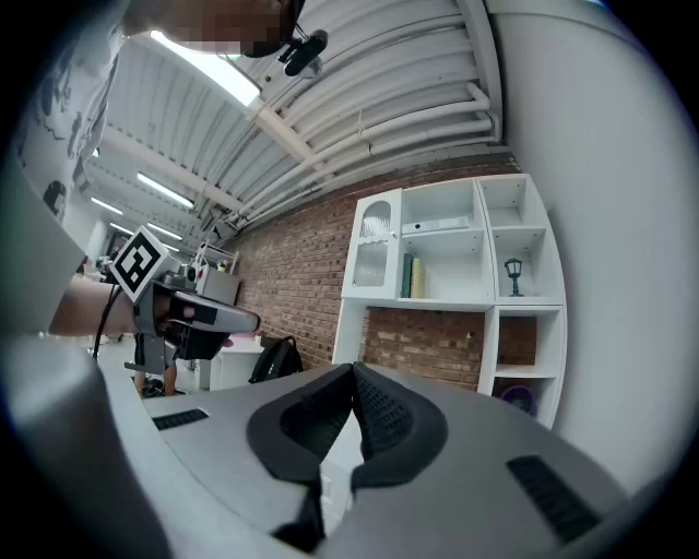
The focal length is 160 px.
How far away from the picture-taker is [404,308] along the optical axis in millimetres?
1047

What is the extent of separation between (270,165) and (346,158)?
1303 millimetres

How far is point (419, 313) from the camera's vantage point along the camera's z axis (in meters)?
0.984

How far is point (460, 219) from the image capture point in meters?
0.689

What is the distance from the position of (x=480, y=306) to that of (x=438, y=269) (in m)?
0.380

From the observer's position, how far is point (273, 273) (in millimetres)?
2016

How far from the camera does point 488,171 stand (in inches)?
39.67

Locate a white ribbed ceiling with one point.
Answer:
(360, 98)

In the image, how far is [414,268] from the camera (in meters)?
0.845

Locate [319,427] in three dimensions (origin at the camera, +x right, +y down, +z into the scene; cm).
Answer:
(-1.7, 8.2, 7.2)

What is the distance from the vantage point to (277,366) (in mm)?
1042

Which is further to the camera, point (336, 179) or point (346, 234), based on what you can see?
point (336, 179)

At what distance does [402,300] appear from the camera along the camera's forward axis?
0.741m

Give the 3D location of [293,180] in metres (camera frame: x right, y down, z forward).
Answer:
(-0.758, -1.297, 1.933)

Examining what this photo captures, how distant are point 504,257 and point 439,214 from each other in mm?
497

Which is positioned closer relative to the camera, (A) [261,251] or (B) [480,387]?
(B) [480,387]

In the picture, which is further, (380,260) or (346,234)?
(346,234)

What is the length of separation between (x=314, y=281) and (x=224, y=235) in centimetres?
330.7
